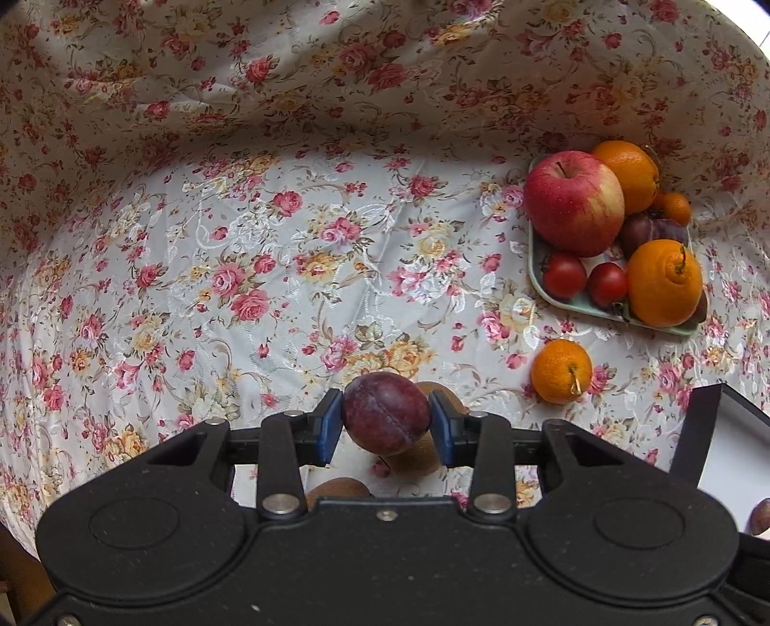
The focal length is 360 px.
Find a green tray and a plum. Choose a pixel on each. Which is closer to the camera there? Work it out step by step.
Green tray: pixel (572, 304), depth: about 24.7 cm
Plum: pixel (387, 412), depth: about 12.5 cm
Compare the depths: 12.5 < 24.7
Closer to the camera: plum
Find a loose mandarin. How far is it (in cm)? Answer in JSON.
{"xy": [561, 371], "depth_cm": 20.4}
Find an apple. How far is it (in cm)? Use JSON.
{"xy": [573, 202], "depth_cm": 20.2}
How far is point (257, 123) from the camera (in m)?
0.29
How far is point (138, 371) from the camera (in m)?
0.23
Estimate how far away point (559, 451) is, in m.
0.08
